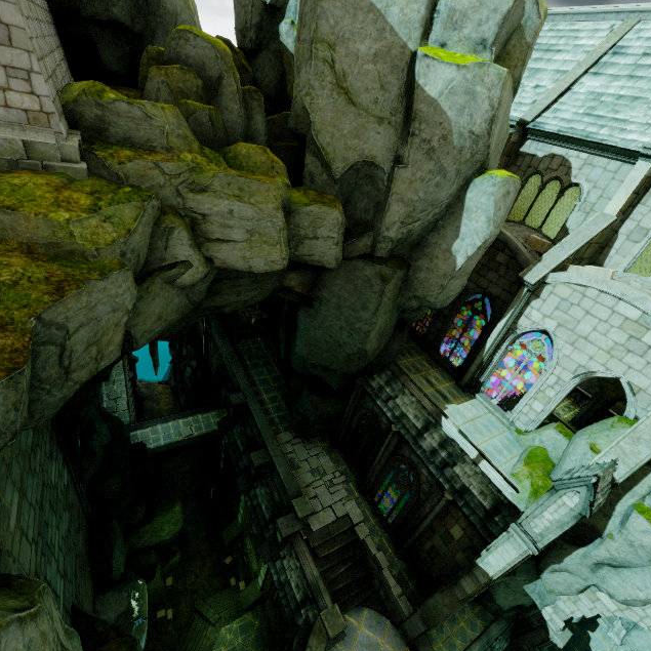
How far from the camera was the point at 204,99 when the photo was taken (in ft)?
37.1

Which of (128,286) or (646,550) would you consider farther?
(646,550)

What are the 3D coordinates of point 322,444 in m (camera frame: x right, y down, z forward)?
(-0.20, 7.63, 21.04)

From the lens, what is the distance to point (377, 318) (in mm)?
13404

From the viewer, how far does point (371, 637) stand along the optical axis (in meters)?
15.1

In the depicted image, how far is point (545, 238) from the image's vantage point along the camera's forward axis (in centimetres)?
1604

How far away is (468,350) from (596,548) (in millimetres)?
23560

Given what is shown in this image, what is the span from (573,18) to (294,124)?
1824 centimetres

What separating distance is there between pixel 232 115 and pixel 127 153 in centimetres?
507

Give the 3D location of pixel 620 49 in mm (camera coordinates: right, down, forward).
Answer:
(13989, -13070, 15548)

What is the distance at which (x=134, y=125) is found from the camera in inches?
344

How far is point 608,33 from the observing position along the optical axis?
53.6ft

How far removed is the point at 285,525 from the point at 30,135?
17455mm

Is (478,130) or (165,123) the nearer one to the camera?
(165,123)

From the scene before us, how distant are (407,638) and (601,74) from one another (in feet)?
91.2

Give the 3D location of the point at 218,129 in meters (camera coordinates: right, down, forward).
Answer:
(-3.58, -6.58, 11.04)

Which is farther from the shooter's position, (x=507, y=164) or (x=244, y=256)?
(x=507, y=164)

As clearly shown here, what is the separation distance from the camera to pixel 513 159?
17000 millimetres

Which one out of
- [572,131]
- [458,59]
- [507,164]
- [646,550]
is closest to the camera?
[458,59]

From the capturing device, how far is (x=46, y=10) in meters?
12.3

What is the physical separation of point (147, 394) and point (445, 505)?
3292 centimetres

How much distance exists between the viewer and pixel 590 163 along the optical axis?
14355mm

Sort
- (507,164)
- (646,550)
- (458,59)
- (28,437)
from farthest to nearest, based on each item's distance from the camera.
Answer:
1. (507,164)
2. (646,550)
3. (458,59)
4. (28,437)
